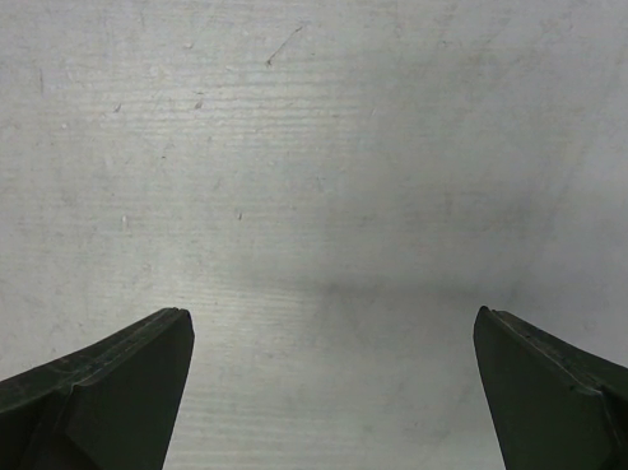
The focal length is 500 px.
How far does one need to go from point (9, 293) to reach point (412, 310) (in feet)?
0.630

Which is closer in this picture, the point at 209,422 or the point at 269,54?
the point at 269,54

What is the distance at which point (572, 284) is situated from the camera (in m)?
0.227

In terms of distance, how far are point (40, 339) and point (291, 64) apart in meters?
0.177

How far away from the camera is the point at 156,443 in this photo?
0.119m

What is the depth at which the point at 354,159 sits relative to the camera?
0.225 metres

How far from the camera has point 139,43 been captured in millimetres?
224

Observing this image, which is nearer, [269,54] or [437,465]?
[269,54]

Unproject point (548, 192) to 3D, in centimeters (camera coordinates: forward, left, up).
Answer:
(22.2, -10.6, 1.9)

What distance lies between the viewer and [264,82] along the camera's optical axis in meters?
0.223

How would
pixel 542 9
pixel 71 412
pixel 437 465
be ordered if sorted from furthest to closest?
1. pixel 437 465
2. pixel 542 9
3. pixel 71 412

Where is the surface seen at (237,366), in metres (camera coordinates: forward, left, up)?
(0.241, 0.037, -0.063)

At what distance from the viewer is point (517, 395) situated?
11.0 cm

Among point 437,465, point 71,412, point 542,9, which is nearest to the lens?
point 71,412

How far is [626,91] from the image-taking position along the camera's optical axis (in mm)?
214

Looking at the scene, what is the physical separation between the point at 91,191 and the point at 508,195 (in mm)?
191

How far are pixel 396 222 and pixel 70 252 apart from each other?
0.153 meters

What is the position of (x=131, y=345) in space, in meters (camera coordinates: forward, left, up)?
(0.109, 0.039, -0.024)

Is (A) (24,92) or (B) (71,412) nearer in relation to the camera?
(B) (71,412)

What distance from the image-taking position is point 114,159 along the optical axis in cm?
23.2

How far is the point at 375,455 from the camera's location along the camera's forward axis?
243 millimetres

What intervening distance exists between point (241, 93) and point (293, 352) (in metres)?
0.121

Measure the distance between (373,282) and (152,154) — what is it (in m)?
0.116
